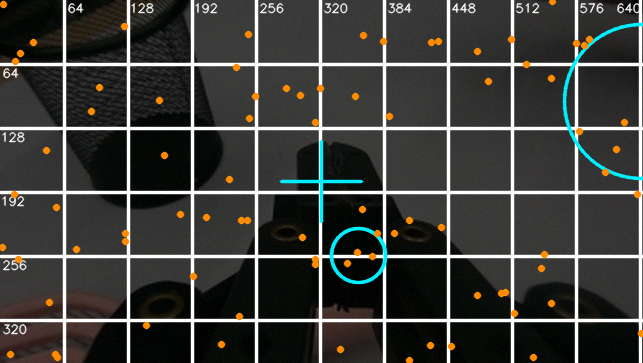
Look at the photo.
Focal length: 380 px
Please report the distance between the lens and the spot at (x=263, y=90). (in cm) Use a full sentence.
The estimated depth of the spot at (x=263, y=90) from the camera is 29 cm.

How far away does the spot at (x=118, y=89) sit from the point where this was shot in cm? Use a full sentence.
The depth of the spot at (x=118, y=89) is 17 cm.

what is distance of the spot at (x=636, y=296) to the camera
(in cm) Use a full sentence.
The spot at (x=636, y=296) is at a depth of 17 cm.

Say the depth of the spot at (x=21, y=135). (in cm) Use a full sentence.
Seen from the camera, the spot at (x=21, y=135) lies at a depth of 26 cm.

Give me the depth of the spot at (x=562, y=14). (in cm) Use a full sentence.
The distance from the camera to the spot at (x=562, y=14) is 37 cm.

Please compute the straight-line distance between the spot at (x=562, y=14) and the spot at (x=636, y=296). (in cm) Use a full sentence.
The segment joining the spot at (x=562, y=14) and the spot at (x=636, y=296) has a length of 31 cm.

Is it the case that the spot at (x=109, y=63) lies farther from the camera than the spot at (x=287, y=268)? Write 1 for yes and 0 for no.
1

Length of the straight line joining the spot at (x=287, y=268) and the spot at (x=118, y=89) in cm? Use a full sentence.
The spot at (x=287, y=268) and the spot at (x=118, y=89) sit about 15 cm from each other.

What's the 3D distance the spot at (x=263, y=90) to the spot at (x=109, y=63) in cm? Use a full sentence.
The segment joining the spot at (x=263, y=90) and the spot at (x=109, y=63) has a length of 14 cm.

